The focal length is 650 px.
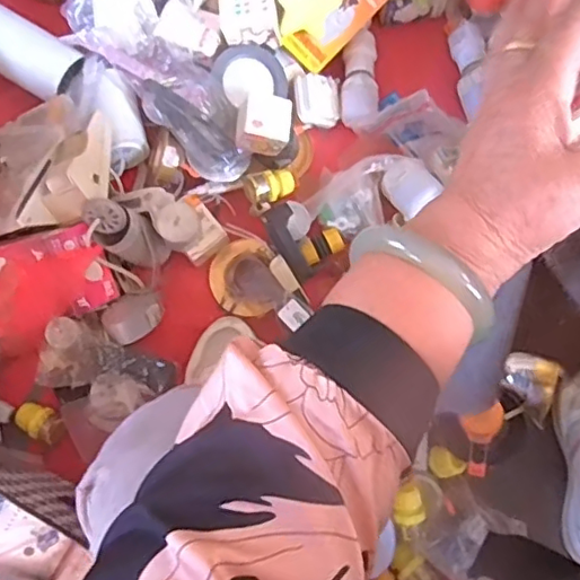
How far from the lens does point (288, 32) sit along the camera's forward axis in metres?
0.81

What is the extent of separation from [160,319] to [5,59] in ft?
1.24

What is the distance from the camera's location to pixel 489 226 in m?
0.28

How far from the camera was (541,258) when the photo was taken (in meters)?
0.39

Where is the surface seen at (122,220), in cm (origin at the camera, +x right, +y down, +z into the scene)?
(-18.9, -7.8, 72.5)

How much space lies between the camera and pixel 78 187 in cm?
71.0

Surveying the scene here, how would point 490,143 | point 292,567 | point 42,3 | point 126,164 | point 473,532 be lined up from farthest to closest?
1. point 42,3
2. point 126,164
3. point 473,532
4. point 490,143
5. point 292,567

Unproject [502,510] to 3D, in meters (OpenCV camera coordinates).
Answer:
(0.254, 0.264, 0.779)

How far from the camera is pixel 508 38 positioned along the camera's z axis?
1.030ft

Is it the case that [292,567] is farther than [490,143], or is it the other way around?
[490,143]

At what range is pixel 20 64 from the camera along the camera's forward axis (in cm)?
79.3

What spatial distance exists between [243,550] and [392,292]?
11.9 centimetres

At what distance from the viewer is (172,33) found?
2.647 ft

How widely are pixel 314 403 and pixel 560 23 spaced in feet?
0.66

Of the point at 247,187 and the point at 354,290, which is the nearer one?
the point at 354,290

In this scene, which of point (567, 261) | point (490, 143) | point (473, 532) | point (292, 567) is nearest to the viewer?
point (292, 567)

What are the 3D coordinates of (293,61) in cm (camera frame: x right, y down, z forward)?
(0.5, -30.2, 85.6)

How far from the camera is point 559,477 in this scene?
2.608 feet

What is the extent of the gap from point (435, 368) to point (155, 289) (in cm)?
56.0

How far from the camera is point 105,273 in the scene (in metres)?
0.77

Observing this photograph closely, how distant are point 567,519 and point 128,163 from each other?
680mm

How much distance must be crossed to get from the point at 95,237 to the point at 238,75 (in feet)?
0.90
